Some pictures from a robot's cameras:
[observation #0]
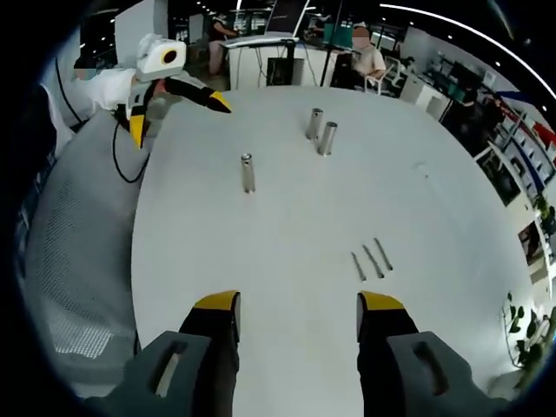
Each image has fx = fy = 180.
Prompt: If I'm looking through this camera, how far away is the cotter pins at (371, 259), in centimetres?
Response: 22.1 cm.

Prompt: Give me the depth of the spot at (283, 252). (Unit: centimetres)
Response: 21.7 cm.

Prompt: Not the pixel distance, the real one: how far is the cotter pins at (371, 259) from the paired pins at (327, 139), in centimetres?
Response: 20.3 cm.

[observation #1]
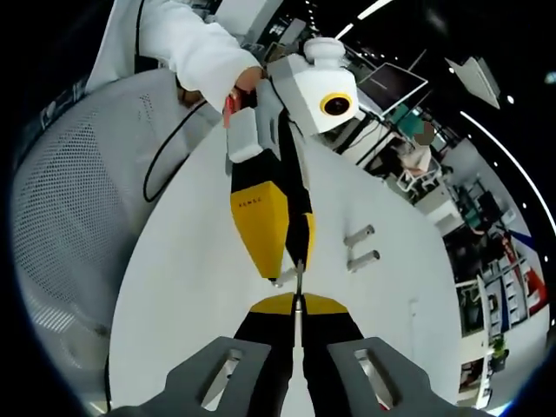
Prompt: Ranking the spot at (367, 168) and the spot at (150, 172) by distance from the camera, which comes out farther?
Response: The spot at (367, 168).

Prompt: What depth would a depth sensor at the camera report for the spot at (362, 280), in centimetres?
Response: 32.3 cm.

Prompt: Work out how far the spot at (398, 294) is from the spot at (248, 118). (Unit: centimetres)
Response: 45.5 cm.

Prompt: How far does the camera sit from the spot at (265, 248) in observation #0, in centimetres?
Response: 21.8 cm.

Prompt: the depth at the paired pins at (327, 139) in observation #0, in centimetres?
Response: 29.2 cm.

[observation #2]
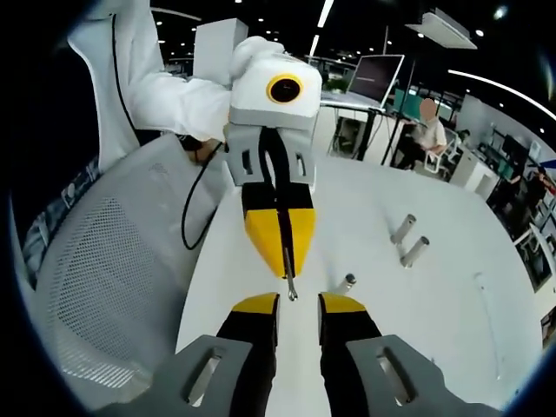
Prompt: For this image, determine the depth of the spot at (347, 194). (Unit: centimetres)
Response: 40.6 cm.

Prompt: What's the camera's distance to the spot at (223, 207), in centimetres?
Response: 33.5 cm.

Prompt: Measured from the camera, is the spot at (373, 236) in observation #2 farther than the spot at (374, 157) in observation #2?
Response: No.

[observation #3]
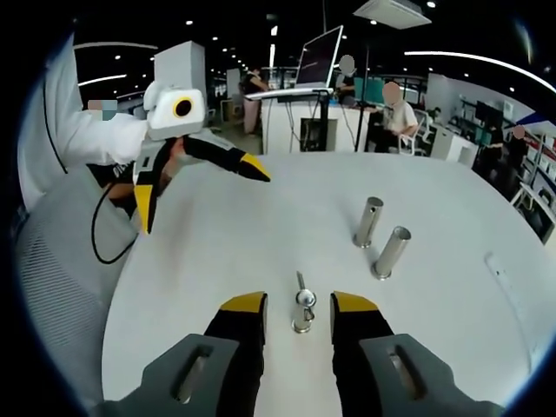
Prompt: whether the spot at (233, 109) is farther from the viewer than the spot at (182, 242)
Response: Yes.

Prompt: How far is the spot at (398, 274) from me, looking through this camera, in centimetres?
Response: 18.3 cm.

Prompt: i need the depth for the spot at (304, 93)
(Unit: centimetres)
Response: 46.3 cm.

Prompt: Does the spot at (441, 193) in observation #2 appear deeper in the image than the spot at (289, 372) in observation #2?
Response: Yes.

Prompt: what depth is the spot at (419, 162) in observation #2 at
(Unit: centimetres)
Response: 173.9 cm.

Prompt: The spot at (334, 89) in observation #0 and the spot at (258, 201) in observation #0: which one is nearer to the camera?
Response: The spot at (258, 201) in observation #0.

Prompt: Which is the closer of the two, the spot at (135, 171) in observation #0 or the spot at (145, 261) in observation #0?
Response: The spot at (145, 261) in observation #0.

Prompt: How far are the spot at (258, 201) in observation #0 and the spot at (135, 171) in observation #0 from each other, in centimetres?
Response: 26.8 cm.

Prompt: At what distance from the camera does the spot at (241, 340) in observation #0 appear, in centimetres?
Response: 15.6 cm.

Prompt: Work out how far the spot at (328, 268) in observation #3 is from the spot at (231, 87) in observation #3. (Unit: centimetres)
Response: 525.1 cm.

